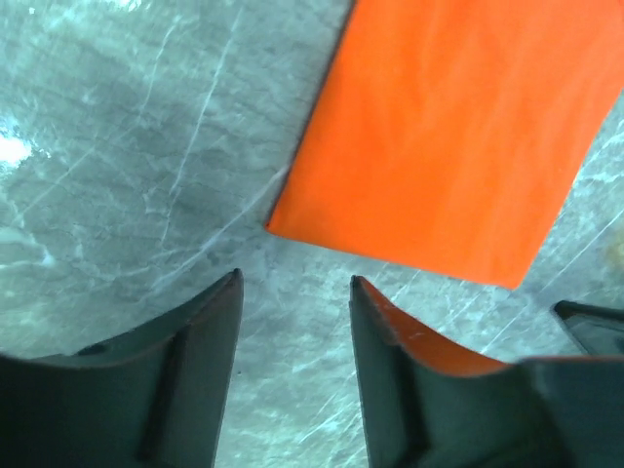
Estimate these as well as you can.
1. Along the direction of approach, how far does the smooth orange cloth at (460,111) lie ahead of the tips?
~11.5 cm
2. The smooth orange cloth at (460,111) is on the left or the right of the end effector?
right
